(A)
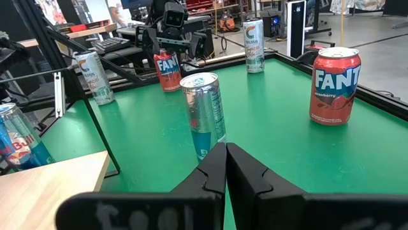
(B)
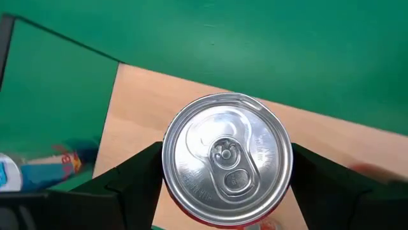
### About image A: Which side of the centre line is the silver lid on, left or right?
right

